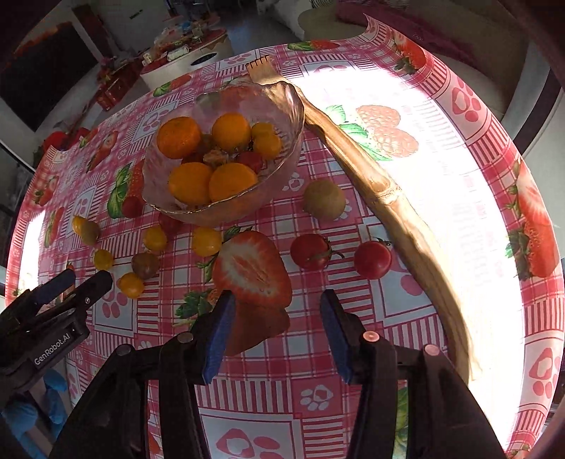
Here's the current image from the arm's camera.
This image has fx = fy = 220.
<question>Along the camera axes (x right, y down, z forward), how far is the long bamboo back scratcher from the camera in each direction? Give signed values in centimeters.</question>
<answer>7.1, -3.4, 13.2</answer>
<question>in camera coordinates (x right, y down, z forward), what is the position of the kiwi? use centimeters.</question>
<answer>2.9, -2.5, 12.6</answer>
